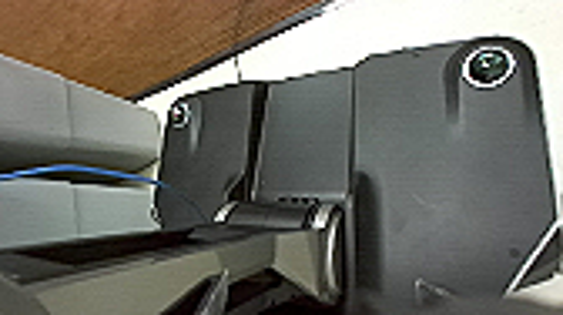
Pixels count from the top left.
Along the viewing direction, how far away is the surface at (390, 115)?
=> 43.7 cm
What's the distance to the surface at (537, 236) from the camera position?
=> 33.8 cm
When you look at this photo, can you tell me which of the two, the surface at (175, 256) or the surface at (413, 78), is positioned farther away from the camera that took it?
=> the surface at (413, 78)
